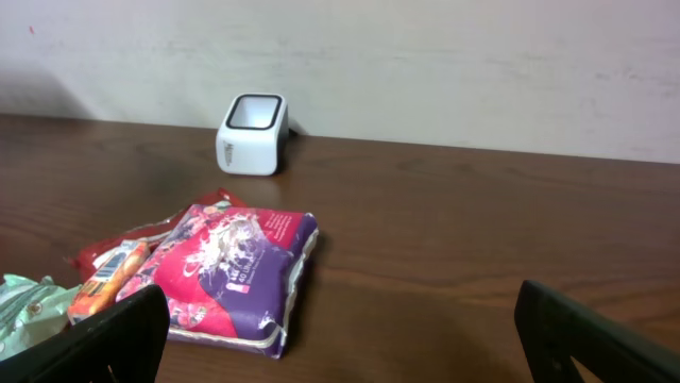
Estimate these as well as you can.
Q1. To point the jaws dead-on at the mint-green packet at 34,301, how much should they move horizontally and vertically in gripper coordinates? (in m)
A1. To line the gripper up with the mint-green packet at 34,301 in its own frame, it should move 0.225 m to the left and 0.109 m down.

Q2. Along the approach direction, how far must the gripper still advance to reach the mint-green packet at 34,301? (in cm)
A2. In the gripper's forward direction, the gap from the tips to the mint-green packet at 34,301 measures 12.3 cm.

